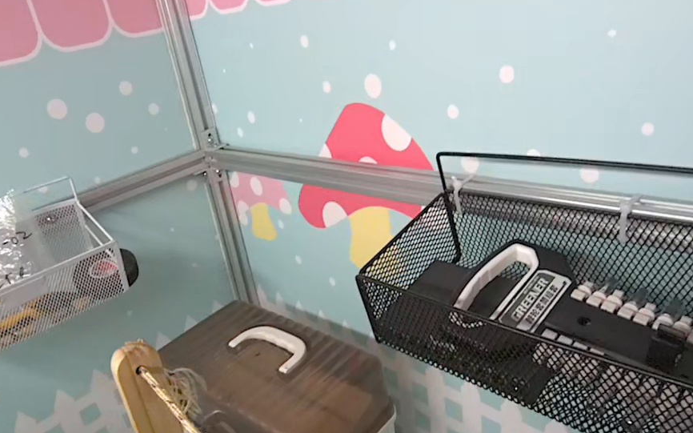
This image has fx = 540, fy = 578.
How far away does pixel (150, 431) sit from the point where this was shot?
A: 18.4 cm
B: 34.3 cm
B: 34.3 cm

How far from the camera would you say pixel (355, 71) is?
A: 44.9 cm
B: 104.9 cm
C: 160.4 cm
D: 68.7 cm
D: 68.7 cm

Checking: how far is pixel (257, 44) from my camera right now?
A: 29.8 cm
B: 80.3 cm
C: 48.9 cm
B: 80.3 cm

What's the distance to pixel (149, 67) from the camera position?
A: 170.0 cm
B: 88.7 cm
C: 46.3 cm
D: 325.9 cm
B: 88.7 cm

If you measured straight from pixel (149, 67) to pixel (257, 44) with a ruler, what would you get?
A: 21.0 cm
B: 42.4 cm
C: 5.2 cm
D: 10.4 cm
A: 21.0 cm

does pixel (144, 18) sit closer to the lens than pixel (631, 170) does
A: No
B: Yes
A: No

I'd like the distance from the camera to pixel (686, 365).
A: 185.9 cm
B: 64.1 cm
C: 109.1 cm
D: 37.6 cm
D: 37.6 cm

